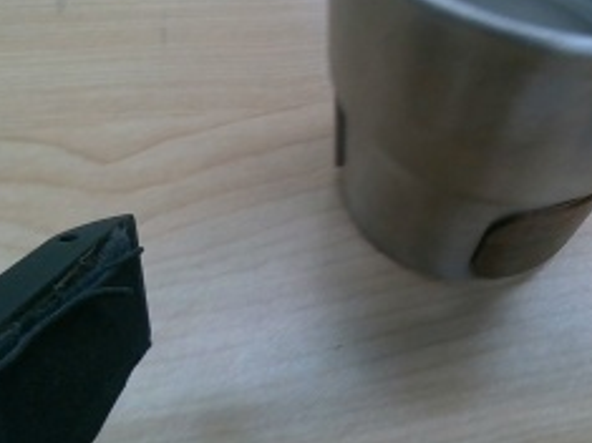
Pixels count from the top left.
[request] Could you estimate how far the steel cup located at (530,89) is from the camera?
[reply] About 7.2 centimetres.
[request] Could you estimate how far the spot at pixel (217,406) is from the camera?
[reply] About 12.8 centimetres.
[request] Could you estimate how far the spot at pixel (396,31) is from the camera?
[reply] About 7.6 centimetres.
